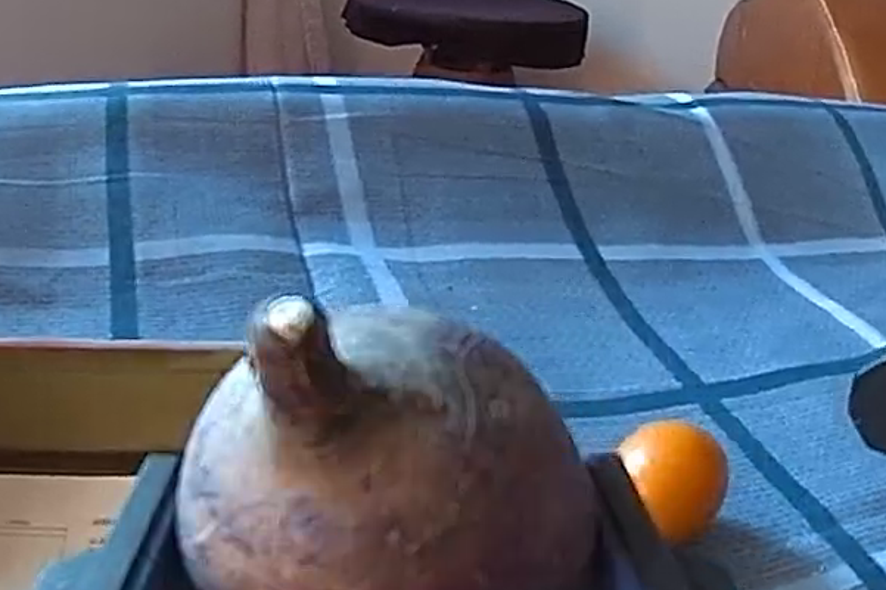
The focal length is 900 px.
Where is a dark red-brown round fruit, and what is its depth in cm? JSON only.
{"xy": [388, 505], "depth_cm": 8.5}
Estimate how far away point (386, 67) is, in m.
2.435
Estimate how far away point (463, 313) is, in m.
0.349
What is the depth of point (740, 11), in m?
1.905
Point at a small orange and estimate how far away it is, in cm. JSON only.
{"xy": [674, 465], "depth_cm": 23.4}
